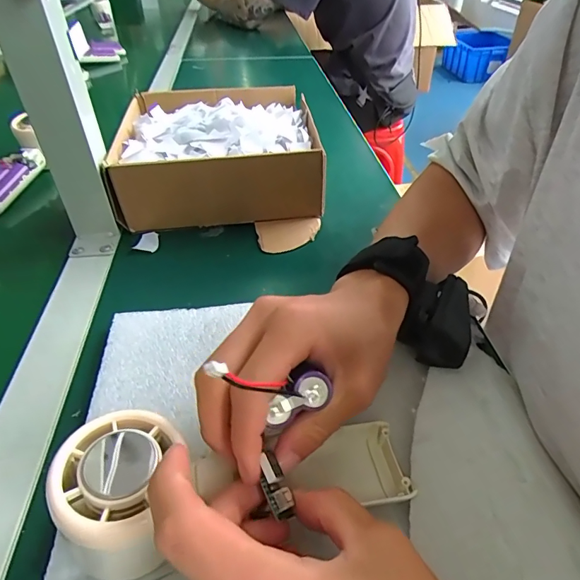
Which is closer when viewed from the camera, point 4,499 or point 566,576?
point 566,576

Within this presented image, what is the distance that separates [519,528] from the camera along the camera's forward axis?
0.642ft

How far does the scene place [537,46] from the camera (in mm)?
254

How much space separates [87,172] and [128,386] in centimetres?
21.1

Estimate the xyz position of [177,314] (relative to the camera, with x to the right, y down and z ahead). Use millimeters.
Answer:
(-85, 18, 321)

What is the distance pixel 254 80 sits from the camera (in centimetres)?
96.6

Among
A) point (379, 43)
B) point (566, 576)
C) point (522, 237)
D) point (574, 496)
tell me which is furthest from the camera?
point (379, 43)

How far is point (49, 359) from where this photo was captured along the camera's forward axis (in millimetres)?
298

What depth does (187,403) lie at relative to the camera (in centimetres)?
26.7

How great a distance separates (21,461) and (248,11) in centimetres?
129.2

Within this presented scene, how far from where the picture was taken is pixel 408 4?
1.23m

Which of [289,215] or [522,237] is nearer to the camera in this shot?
[522,237]

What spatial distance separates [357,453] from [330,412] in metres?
0.06

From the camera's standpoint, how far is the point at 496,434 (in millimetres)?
235

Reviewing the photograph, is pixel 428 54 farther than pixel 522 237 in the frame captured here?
Yes

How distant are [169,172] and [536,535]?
1.188ft

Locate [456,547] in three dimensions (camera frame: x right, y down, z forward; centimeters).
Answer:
(7.6, 11.8, 19.4)

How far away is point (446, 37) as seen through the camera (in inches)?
63.08

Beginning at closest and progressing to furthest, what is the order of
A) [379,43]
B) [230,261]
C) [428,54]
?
1. [230,261]
2. [379,43]
3. [428,54]

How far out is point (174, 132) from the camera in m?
0.45

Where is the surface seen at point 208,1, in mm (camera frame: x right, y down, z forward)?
(-279, -980, 1446)

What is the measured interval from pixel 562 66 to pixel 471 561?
27.2cm

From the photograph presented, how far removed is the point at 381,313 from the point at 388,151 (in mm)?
1351
